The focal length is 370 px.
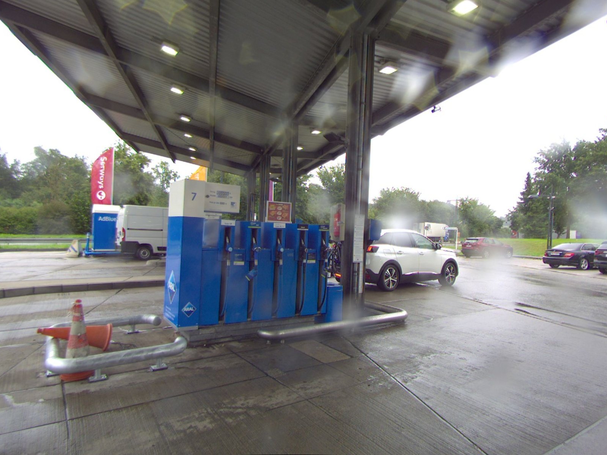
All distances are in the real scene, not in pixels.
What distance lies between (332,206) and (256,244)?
1.69m

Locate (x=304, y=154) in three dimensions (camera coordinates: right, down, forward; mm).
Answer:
(58, -3596, 19330)

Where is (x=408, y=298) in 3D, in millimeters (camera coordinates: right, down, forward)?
(2781, 1805, 10001)

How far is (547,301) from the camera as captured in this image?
8666mm

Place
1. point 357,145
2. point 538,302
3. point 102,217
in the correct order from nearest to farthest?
point 357,145
point 538,302
point 102,217

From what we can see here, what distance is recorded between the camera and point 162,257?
14.6ft

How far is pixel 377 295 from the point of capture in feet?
28.0

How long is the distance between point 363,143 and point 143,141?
54.8ft

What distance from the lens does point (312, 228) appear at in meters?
5.81

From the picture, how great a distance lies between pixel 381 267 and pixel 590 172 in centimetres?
4687

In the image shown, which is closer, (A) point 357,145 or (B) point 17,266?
(A) point 357,145

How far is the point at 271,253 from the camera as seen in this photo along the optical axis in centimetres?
522

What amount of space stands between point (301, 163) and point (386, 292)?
14.4 m

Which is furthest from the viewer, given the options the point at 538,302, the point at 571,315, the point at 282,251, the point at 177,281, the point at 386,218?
the point at 386,218

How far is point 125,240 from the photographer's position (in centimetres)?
1647

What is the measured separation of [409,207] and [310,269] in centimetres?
7665

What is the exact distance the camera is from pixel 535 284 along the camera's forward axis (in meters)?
11.3

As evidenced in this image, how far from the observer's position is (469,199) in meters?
78.4

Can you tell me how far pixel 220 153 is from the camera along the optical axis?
2162cm

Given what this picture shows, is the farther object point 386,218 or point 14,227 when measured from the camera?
point 386,218

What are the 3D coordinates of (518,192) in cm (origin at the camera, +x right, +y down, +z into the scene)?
(2688, -419, 4774)

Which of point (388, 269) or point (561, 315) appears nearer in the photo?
point (561, 315)

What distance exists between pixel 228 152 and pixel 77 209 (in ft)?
85.6
